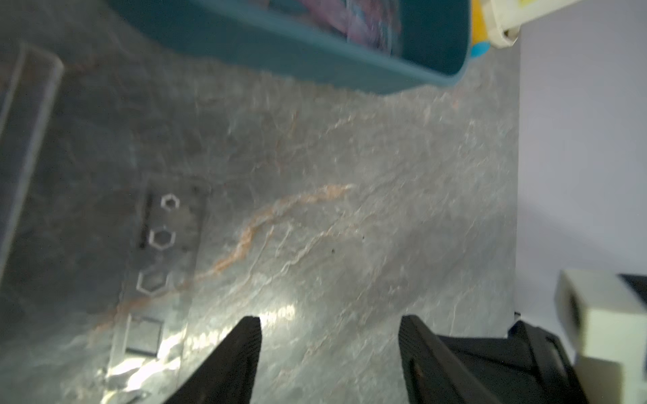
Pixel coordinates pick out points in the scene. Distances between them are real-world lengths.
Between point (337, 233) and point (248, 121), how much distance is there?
0.103 meters

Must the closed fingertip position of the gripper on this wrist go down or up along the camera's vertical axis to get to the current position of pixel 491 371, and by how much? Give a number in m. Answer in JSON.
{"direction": "down", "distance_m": 0.046}

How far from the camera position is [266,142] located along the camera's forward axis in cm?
15.0

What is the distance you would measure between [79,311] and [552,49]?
2.395ft

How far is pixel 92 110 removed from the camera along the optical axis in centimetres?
10.1

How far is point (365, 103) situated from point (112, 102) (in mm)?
172

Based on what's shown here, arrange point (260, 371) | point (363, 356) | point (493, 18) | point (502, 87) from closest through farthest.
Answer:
point (260, 371) < point (363, 356) < point (493, 18) < point (502, 87)

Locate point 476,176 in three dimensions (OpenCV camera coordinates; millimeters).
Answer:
(238, -33, 358)

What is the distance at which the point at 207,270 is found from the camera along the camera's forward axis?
0.131 metres

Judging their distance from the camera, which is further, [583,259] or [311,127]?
[583,259]

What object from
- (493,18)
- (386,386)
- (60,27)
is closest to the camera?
(60,27)

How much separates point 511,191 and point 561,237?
0.418 feet

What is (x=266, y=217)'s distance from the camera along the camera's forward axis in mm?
151

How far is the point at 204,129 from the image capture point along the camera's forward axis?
128mm

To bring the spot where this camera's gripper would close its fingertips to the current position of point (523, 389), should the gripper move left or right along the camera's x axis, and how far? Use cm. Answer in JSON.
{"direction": "right", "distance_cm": 11.0}

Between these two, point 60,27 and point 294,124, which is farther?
point 294,124

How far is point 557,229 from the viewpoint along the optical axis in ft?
1.512

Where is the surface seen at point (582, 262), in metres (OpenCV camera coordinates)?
(0.498, 0.115, 0.438)

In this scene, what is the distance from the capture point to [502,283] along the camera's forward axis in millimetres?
453

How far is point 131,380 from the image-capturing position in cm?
11.2

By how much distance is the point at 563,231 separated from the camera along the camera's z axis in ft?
1.490

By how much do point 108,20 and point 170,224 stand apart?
0.092 metres

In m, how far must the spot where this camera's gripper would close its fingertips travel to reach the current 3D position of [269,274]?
0.070

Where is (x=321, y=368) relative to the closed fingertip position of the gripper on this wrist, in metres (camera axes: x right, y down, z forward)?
(-0.003, 0.077, 0.088)

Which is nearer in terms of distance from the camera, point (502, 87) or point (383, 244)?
point (383, 244)

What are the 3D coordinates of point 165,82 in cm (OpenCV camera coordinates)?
(-8.2, -5.6, 11.7)

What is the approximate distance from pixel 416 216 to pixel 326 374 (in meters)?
0.171
